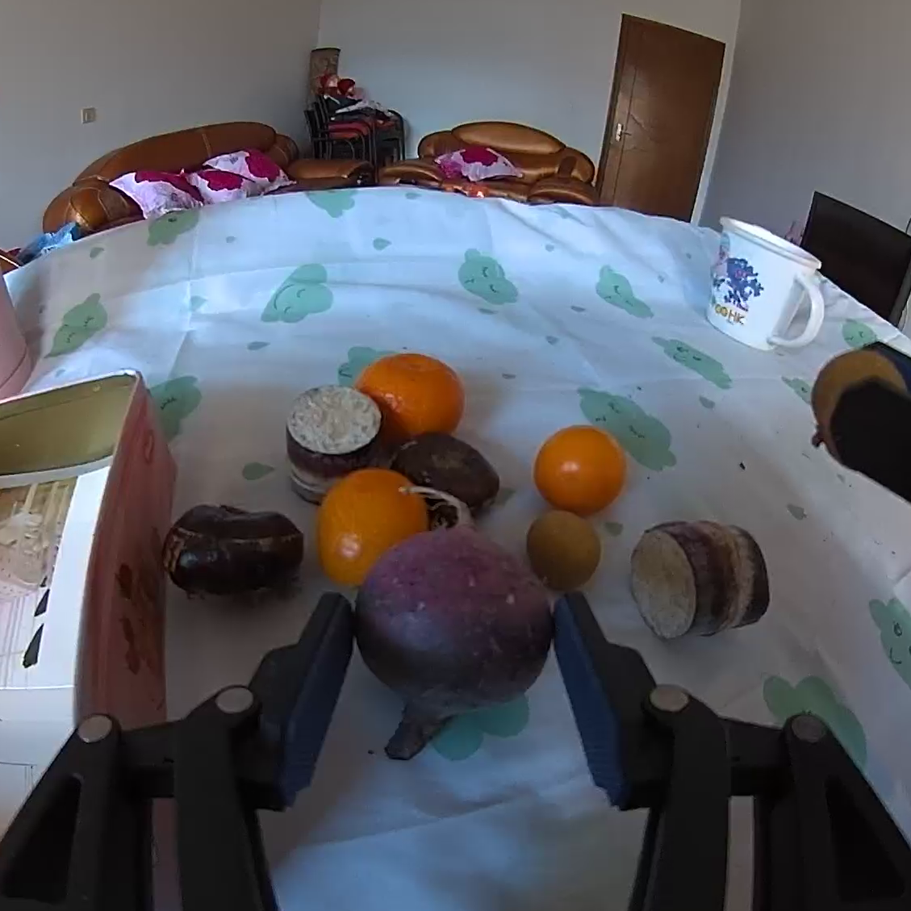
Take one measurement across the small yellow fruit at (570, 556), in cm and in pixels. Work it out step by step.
Real size ≈ 2.7 cm
Edge pixels: (534, 520), (591, 577)
Size in pixels = sqrt((591 - 534)^2 + (577 - 520)^2) = 81 px
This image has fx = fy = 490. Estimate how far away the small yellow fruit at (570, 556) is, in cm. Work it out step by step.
Distance = focal length * real size / size in pixels = 490 * 2.7 / 81 = 16.3 cm
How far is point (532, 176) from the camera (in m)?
3.012
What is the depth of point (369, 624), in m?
0.110
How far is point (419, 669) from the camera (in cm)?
10.4
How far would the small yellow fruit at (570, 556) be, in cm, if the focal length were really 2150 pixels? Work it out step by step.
Distance = focal length * real size / size in pixels = 2150 * 2.7 / 81 = 71.7 cm
